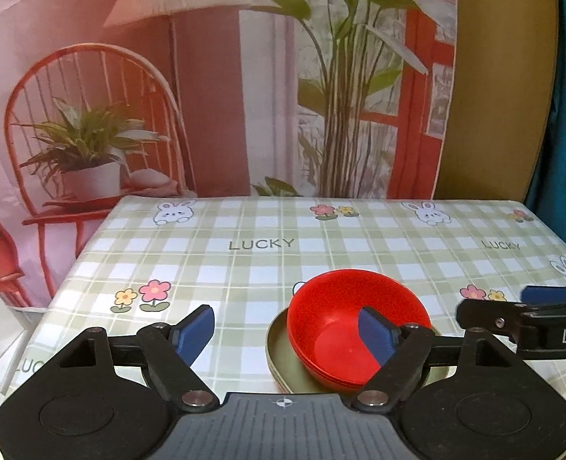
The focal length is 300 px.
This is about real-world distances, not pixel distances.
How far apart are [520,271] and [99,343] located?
52.3 cm

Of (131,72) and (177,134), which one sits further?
(177,134)

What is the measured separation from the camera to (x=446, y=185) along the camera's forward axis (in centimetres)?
57.9

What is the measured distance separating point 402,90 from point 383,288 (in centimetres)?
39.1

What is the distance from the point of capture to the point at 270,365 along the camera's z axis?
0.215m

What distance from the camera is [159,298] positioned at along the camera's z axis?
1.080 ft

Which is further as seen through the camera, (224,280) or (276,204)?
(276,204)

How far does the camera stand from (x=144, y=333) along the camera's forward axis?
88 millimetres

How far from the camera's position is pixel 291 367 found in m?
0.234

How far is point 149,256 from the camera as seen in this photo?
15.54 inches

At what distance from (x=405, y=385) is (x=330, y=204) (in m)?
0.474

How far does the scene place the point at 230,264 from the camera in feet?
1.262

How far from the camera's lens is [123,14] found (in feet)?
1.080

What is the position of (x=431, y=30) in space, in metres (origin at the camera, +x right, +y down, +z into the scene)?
(0.260, -0.356, 0.391)

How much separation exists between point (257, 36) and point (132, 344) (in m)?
0.466

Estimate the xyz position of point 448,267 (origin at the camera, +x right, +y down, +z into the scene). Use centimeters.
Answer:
(23.8, 5.2, 38.0)

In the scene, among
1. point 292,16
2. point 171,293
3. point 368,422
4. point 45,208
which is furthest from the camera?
point 45,208
